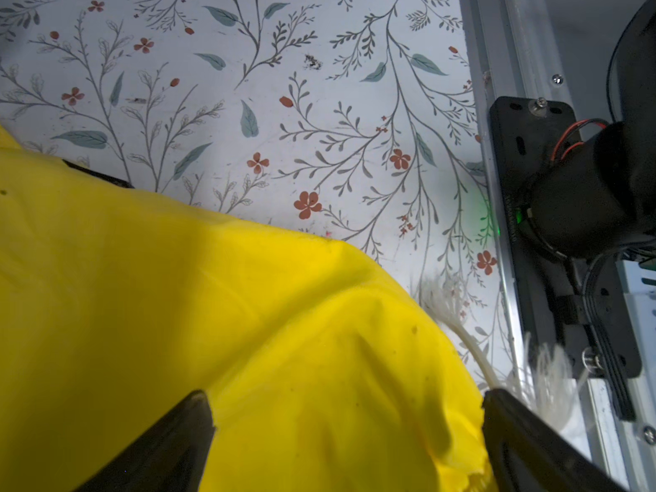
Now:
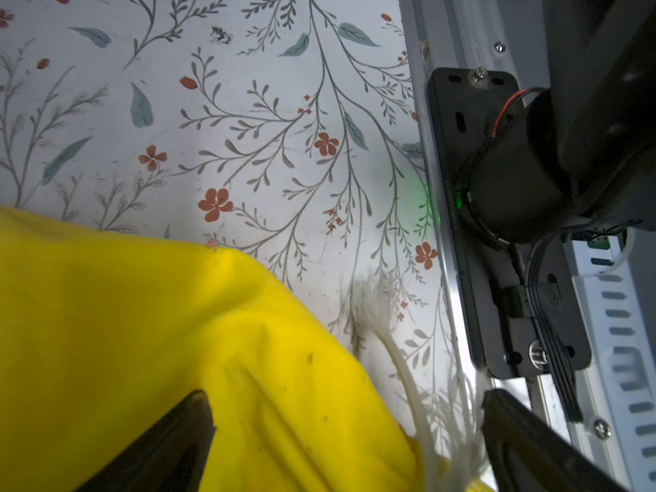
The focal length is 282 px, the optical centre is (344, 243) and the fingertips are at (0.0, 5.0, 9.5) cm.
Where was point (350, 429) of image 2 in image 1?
[445, 390]
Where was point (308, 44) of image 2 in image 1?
[385, 72]
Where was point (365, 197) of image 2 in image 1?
[433, 207]
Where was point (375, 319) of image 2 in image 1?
[445, 312]
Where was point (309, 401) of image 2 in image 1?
[414, 363]
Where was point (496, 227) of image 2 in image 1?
[555, 241]
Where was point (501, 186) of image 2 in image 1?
[563, 204]
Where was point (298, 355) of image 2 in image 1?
[405, 326]
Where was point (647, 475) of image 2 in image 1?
out of view
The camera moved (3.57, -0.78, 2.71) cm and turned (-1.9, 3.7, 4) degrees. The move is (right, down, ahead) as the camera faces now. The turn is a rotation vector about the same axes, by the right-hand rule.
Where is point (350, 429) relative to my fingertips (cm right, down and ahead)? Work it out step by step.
Match in image 1: (445, 390)
Lens distortion: small
With the camera's turn undone = (445, 390) rotated by (1.9, -3.7, -4) degrees = (433, 369)
Disparity in x = 433 - 350 = 83 px
Pixels from centre = 433 - 344 = 89 px
Depth = (focal length · move right - pixels from centre · move ahead) / disparity = (282 · 3.57 - 89 · 2.71) / 83 = (1006.74 - 241.19) / 83 = 765.55 / 83 = 9.2 cm
Right of the camera ≈ 0.2 cm
Down from the camera ≈ 5.7 cm
From the fingertips = (right, down, depth) - fingertips = (0.2, 5.7, 9.2) - (0.0, 5.0, 9.5) = (0.2, 0.7, -0.3) cm
Between the fingers? yes
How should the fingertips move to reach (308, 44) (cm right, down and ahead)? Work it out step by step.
Match in image 1: (385, 72)
Lens distortion: small
With the camera's turn undone = (385, 72) rotated by (1.9, -3.7, -4) degrees = (355, 58)
Disparity in x = 355 - 308 = 47 px
Pixels from centre = 355 - 344 = 11 px
Depth = (focal length · move right - pixels from centre · move ahead) / disparity = (282 · 3.57 - 11 · 2.71) / 47 = (1006.74 - 29.81) / 47 = 976.93 / 47 = 20.8 cm
Right of the camera ≈ -2.7 cm
Down from the camera ≈ -13.7 cm
From the fingertips = (right, down, depth) - fingertips = (-2.7, -13.7, 20.8) - (0.0, 5.0, 9.5) = (-2.7, -18.7, 11.3) cm
Between the fingers? no
